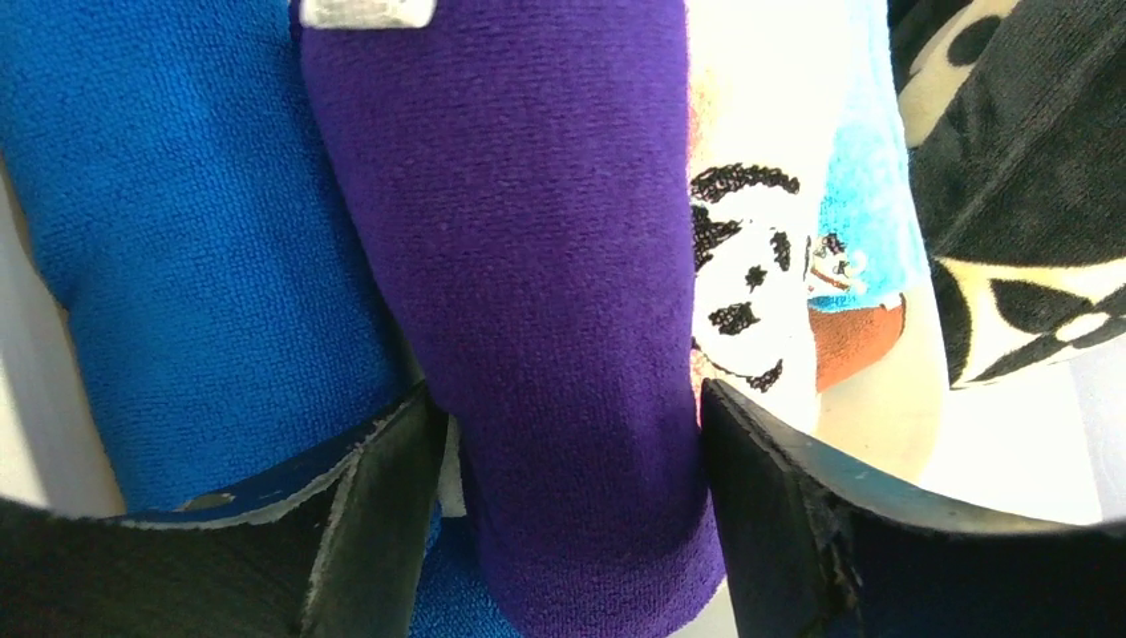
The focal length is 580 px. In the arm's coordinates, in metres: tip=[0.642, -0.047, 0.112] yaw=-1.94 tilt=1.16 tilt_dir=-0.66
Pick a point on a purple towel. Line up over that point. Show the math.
Purple towel: pixel (502, 116)
Spot straight below the gripper: (572, 393)
Offset right in the picture ≈ -0.045 m
Offset up in the picture ≈ 0.039 m
Picture right, in the arm's axes = (cos(yaw), sin(yaw)) = (cos(-1.94), sin(-1.94)) = (-0.361, -0.933)
Picture up, in the arm's axes = (-sin(yaw), cos(yaw)) = (0.933, -0.361)
Move = offset right × picture right + offset up × picture up = -0.045 × (-0.361, -0.933) + 0.039 × (0.933, -0.361) = (0.053, 0.028) m
Goal = tip + move = (0.642, -0.047) + (0.053, 0.028) = (0.695, -0.019) m
Distance to move = √(0.053² + 0.028²) = 0.060 m
Lined up already (within 0.02 m)? 0.060 ≥ 0.02, so no
